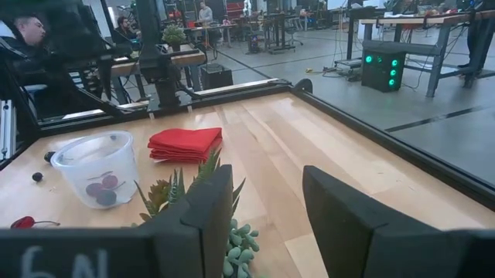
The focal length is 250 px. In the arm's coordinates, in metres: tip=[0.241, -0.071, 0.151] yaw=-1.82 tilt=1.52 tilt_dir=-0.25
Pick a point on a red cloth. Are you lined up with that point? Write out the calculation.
Red cloth: pixel (179, 145)
Going straight down, the gripper lands: below the picture
Error right in the picture ≈ -0.150 m
Error up in the picture ≈ 0.334 m
Picture right, in the arm's axes = (cos(yaw), sin(yaw)) = (cos(-1.82), sin(-1.82)) = (-0.247, -0.969)
Picture up, in the arm's axes = (-sin(yaw), cos(yaw)) = (0.969, -0.247)
Move = error right · picture right + error up · picture up = -0.150 · (-0.247, -0.969) + 0.334 · (0.969, -0.247) = (0.361, 0.063) m
Goal = tip + move = (0.241, -0.071) + (0.361, 0.063) = (0.602, -0.008) m
Distance to move = √(0.361² + 0.063²) = 0.366 m
Lined up (within 0.02 m)? 0.366 ≥ 0.02, so no
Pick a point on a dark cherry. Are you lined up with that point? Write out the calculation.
Dark cherry: pixel (107, 196)
Going straight down, the gripper lands: below the picture
Error right in the picture ≈ -0.233 m
Error up in the picture ≈ 0.211 m
Picture right, in the arm's axes = (cos(yaw), sin(yaw)) = (cos(-1.82), sin(-1.82)) = (-0.247, -0.969)
Picture up, in the arm's axes = (-sin(yaw), cos(yaw)) = (0.969, -0.247)
Move = error right · picture right + error up · picture up = -0.233 · (-0.247, -0.969) + 0.211 · (0.969, -0.247) = (0.262, 0.174) m
Goal = tip + move = (0.241, -0.071) + (0.262, 0.174) = (0.503, 0.103) m
Distance to move = √(0.262² + 0.174²) = 0.315 m
Lined up (within 0.02 m)? 0.315 ≥ 0.02, so no
